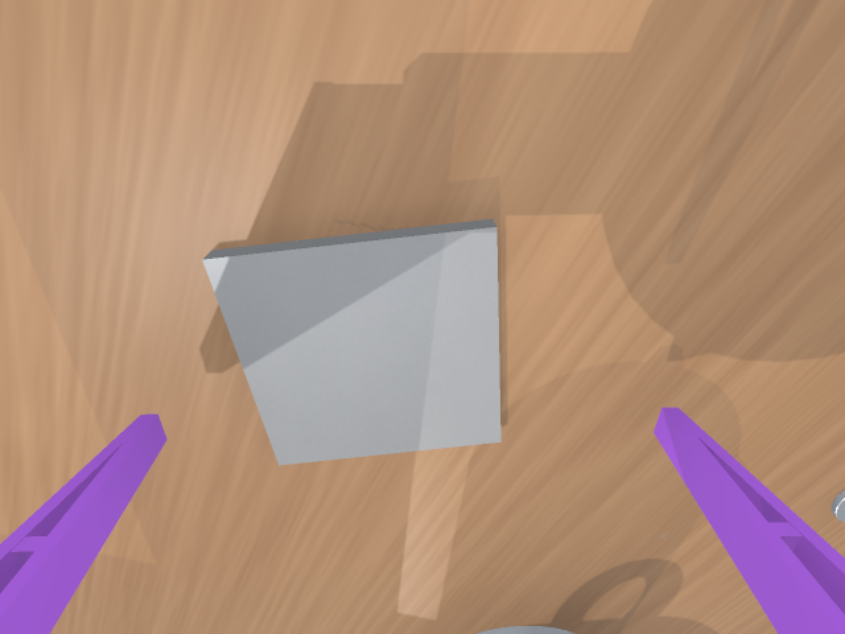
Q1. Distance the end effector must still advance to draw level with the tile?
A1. 1.2 centimetres

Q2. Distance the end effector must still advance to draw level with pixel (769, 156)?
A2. 1.8 centimetres

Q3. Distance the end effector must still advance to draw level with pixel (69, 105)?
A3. 1.6 centimetres

